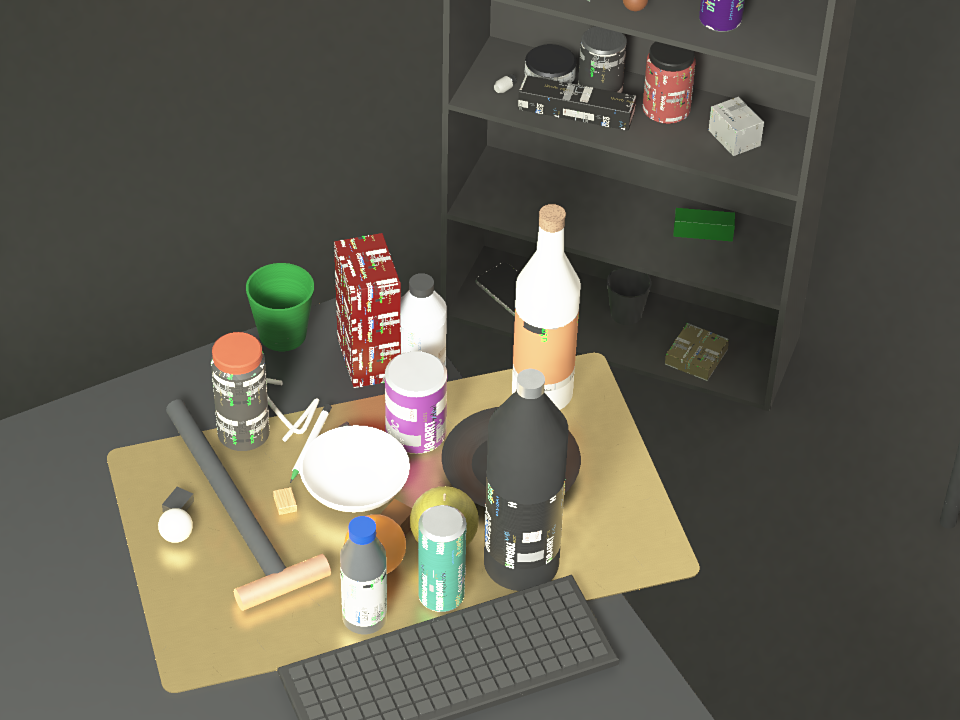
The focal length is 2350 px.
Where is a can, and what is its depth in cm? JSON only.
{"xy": [441, 558], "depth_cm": 260.8}
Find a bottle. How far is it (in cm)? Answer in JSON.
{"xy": [525, 486], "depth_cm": 257.2}
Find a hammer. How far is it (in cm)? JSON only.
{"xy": [245, 521], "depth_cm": 273.7}
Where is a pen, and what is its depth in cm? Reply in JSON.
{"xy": [312, 437], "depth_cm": 285.0}
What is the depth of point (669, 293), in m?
4.240
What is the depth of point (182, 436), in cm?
284.0
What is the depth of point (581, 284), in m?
4.264
